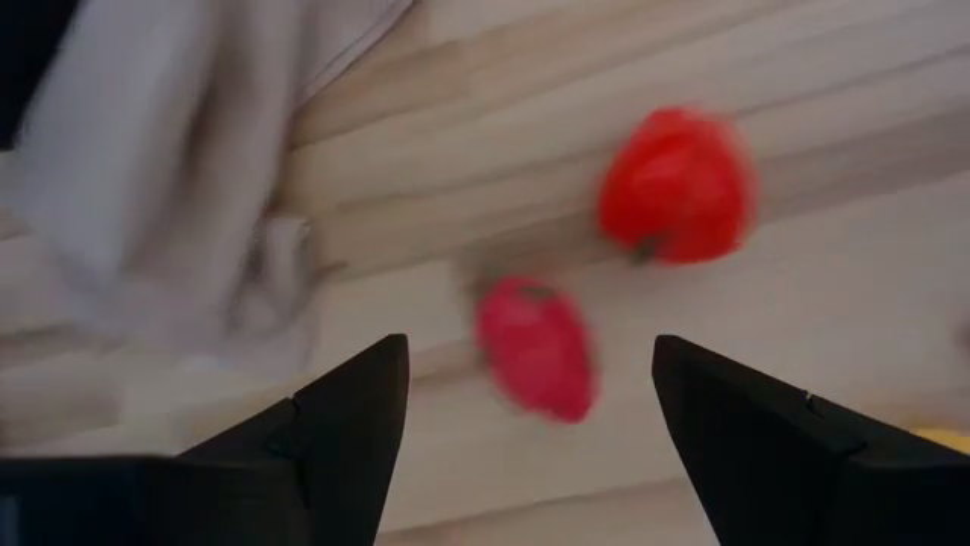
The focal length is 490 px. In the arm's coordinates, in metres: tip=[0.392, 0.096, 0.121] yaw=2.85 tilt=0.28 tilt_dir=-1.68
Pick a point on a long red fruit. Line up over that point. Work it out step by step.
Long red fruit: at (534, 348)
Where the gripper would land: (526, 310)
Gap right in the image ≈ 0.002 m
Gap up in the image ≈ -0.015 m
Image right, in the arm's axes = (cos(yaw), sin(yaw)) = (cos(2.85), sin(2.85)) = (-0.958, 0.287)
Image up, in the arm's axes = (-sin(yaw), cos(yaw)) = (-0.287, -0.958)
Move = gap right × image right + gap up × image up = 0.002 × (-0.958, 0.287) + (-0.015) × (-0.287, -0.958) = (0.002, 0.015) m
Target = tip + move = (0.392, 0.096) + (0.002, 0.015) = (0.394, 0.111) m
Distance to move = √(0.002² + 0.015²) = 0.015 m
Lined up before moving (within 0.02 m)? 0.015 < 0.02, so yes
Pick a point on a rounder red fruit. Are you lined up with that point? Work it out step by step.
Rounder red fruit: at (676, 181)
Where the gripper would land: (526, 310)
Gap right in the image ≈ 0.052 m
Gap up in the image ≈ 0.048 m
Image right, in the arm's axes = (cos(yaw), sin(yaw)) = (cos(2.85), sin(2.85)) = (-0.958, 0.287)
Image up, in the arm's axes = (-sin(yaw), cos(yaw)) = (-0.287, -0.958)
Move = gap right × image right + gap up × image up = 0.052 × (-0.958, 0.287) + 0.048 × (-0.287, -0.958) = (-0.064, -0.031) m
Target = tip + move = (0.392, 0.096) + (-0.064, -0.031) = (0.328, 0.065) m
Distance to move = √((-0.064)² + (-0.031)²) = 0.071 m
Lined up (within 0.02 m)? 0.071 ≥ 0.02, so no
